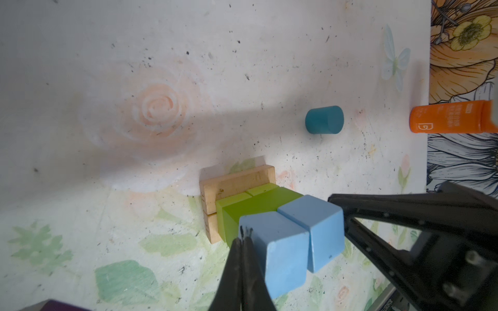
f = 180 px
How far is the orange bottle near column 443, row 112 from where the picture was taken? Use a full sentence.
The depth of the orange bottle near column 443, row 112 is 31.7 cm.
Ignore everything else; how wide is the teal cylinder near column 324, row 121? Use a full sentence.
Edge to edge, the teal cylinder near column 324, row 121 spans 2.8 cm.
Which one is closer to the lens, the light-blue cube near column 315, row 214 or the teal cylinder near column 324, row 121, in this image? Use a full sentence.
Between the light-blue cube near column 315, row 214 and the teal cylinder near column 324, row 121, the one closer to the camera is the light-blue cube.
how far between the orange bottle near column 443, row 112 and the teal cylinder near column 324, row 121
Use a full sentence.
The orange bottle near column 443, row 112 and the teal cylinder near column 324, row 121 are 30.2 cm apart.
